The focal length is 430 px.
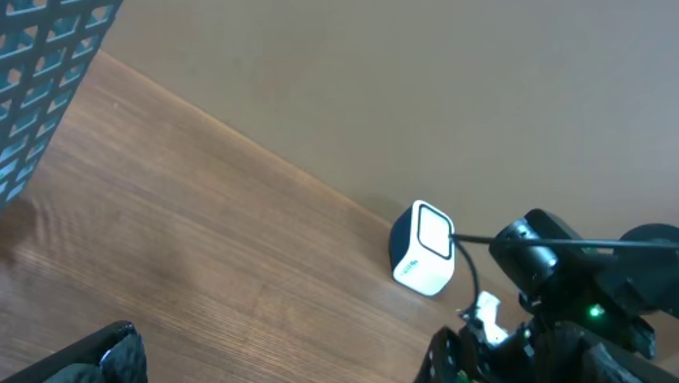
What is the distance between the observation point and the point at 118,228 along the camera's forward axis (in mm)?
414

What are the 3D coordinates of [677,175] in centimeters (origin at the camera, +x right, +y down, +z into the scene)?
(56.4, -2.6, 69.0)

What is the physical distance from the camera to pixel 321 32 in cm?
59.3

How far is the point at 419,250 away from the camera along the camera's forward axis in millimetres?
616

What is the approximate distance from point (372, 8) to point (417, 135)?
0.202 meters

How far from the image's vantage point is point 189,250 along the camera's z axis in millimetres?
446

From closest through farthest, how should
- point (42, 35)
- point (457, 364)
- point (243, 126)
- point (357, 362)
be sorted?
point (42, 35) → point (457, 364) → point (357, 362) → point (243, 126)

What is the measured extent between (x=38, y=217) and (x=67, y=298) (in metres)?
0.086

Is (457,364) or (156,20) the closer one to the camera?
(457,364)

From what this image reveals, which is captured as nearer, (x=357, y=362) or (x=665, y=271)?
(x=665, y=271)

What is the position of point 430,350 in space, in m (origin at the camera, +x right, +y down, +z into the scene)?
(0.084, 0.147, 0.387)

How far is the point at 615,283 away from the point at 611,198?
0.498m

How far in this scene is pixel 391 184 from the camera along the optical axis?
2.363 ft

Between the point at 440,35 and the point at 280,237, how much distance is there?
13.91 inches

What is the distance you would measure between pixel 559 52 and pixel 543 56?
0.022m

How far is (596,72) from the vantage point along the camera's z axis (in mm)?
605

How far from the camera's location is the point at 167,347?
1.165ft

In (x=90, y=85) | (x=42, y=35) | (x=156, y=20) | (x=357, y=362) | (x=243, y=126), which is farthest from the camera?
(x=243, y=126)

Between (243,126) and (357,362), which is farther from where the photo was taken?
(243,126)

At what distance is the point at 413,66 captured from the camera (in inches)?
24.10

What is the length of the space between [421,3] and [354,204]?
32.9cm

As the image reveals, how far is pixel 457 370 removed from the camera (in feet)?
1.180

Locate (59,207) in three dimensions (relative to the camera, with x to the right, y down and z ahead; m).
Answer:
(-0.257, 0.014, 0.391)
